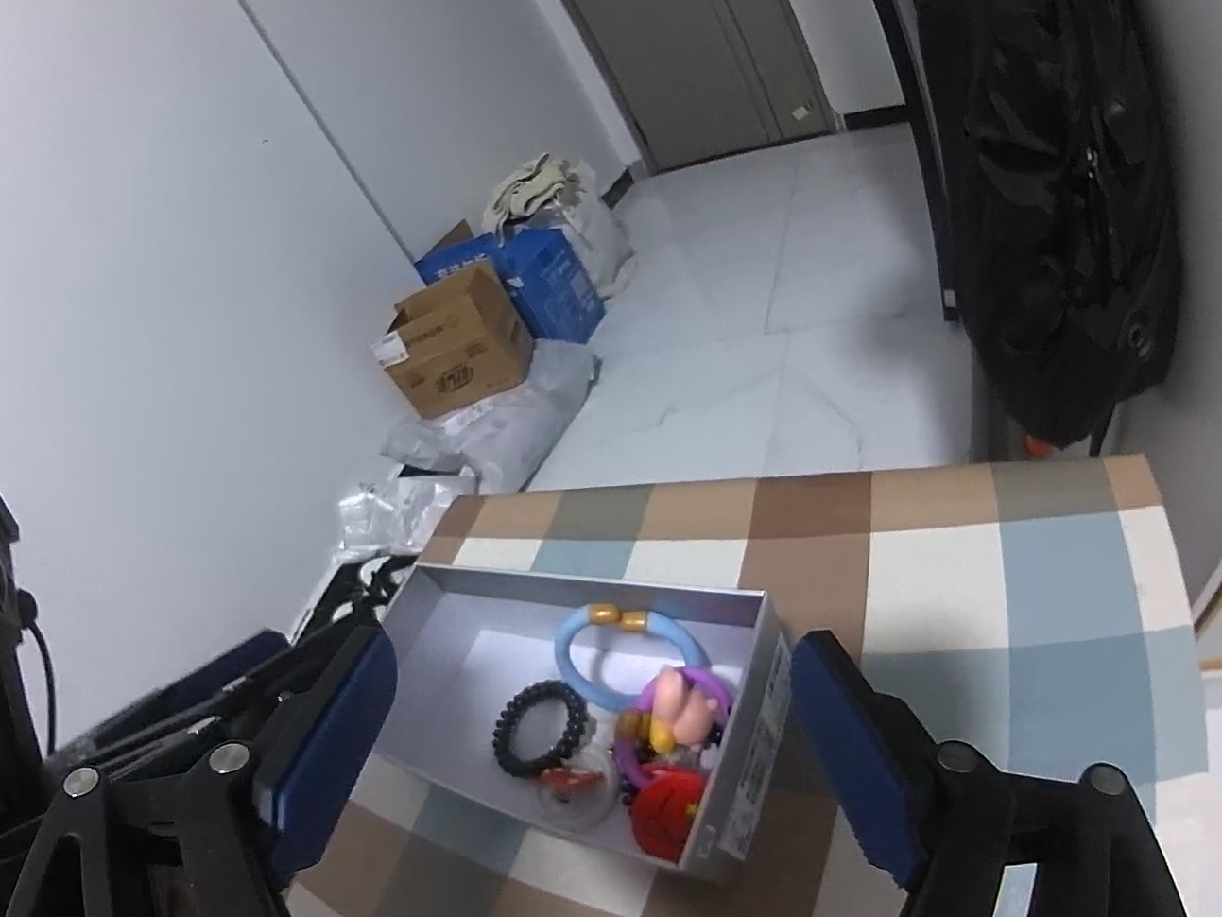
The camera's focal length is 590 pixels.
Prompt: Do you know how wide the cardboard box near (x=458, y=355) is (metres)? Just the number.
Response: 0.297

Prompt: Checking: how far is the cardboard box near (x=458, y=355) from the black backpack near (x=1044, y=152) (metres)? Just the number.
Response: 1.040

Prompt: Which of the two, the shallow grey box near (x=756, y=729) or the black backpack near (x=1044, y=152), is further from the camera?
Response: black backpack

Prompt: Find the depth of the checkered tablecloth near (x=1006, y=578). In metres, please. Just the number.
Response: 0.201

